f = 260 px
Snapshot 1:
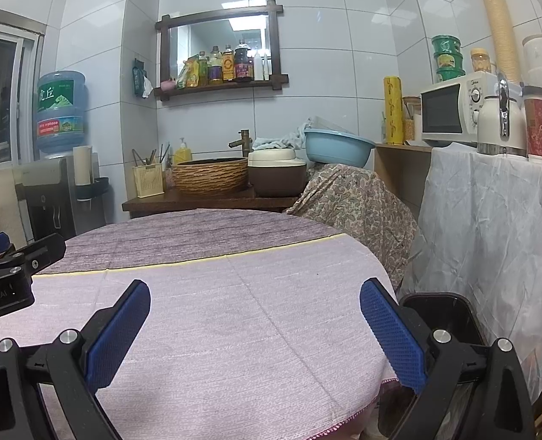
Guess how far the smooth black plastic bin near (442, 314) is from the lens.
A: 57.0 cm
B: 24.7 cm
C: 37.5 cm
A
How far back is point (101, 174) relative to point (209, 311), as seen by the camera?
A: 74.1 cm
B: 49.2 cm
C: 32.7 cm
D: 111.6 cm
A
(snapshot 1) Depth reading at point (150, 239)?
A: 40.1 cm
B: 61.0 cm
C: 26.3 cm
B
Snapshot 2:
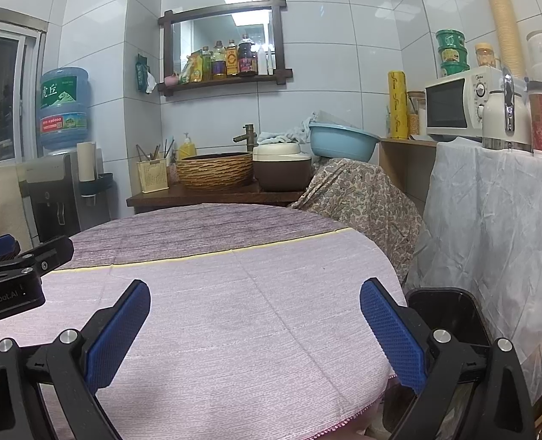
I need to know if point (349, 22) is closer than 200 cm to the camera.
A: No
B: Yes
B
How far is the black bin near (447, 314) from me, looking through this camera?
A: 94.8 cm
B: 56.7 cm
B
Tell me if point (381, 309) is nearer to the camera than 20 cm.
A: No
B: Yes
B
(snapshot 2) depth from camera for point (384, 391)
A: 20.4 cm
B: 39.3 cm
A
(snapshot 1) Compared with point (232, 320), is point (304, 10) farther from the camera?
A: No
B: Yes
B
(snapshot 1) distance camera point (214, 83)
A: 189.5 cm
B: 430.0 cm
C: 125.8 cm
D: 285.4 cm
C
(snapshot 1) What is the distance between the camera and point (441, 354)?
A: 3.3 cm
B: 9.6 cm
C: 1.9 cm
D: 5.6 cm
D
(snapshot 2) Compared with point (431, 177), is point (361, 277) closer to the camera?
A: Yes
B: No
A
